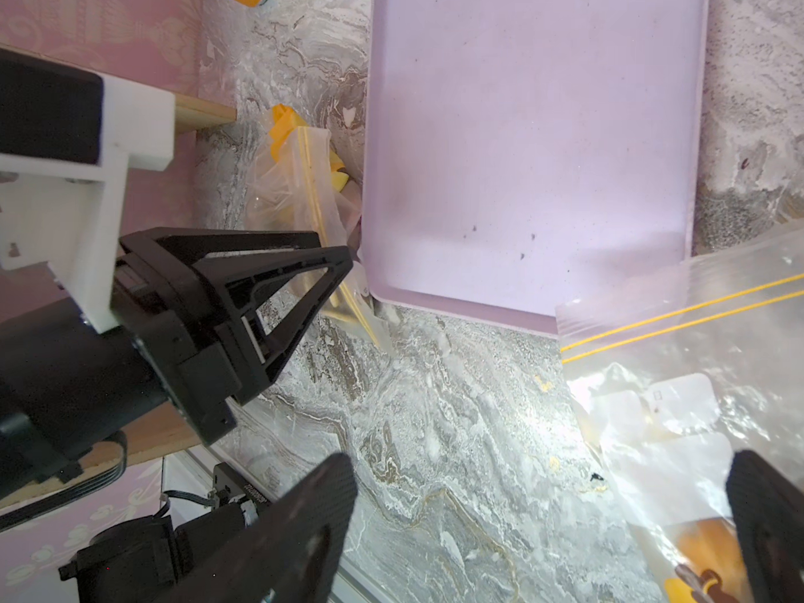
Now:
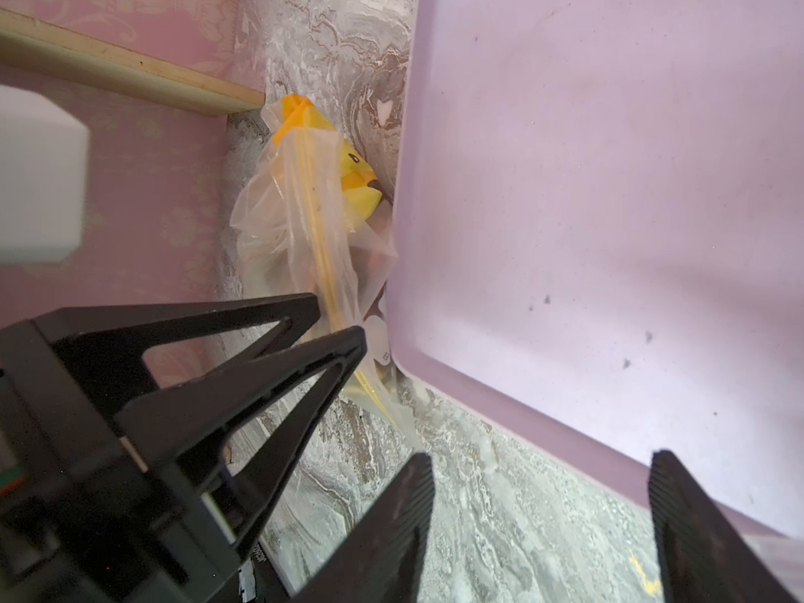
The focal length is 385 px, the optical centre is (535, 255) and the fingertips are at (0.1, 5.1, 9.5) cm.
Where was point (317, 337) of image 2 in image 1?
[315, 249]
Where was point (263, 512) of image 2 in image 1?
[280, 354]
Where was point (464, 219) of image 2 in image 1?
[416, 184]
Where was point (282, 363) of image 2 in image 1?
[290, 255]
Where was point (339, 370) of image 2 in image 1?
[330, 275]
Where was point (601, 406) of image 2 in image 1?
[510, 285]
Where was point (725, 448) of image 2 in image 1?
[574, 289]
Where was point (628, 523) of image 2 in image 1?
[530, 354]
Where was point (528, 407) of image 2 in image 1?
[467, 301]
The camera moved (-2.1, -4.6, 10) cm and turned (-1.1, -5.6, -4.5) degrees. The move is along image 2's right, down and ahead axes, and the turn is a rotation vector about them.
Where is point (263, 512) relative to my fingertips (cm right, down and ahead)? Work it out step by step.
Match in image 1: (280, 354)
Lens distortion: small
Corrected for the turn = (280, 354) rotated by (1.1, 5.6, 4.5) degrees = (326, 323)
Disparity in y = 323 − 512 = -189 px
Pixels from centre = 323 − 255 = 68 px
Depth = (focal length × move down − pixels from centre × move ahead) ÷ disparity = (385 × (-4.6) − 68 × 10) ÷ (-189) = (-1771 − 680) ÷ (-189) = -2451 ÷ (-189) = 13.0 cm
Right of the camera ≈ -9.2 cm
Down from the camera ≈ 8.1 cm
Offset = (right, down, depth) − fingertips = (-9.2, 8.1, 13.0) − (0.1, 5.1, 9.5) = (-9.3, 3.0, 3.5) cm
Between the fingers? no
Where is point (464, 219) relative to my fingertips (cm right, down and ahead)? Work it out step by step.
Match in image 1: (416, 184)
Lens distortion: small, but non-square pixels can throw off triangulation
Estimated depth ≈ 22.1 cm
Right of the camera ≈ -4.1 cm
Down from the camera ≈ -1.9 cm
Offset = (right, down, depth) − fingertips = (-4.1, -1.9, 22.1) − (0.1, 5.1, 9.5) = (-4.2, -7.0, 12.6) cm
Between the fingers? no
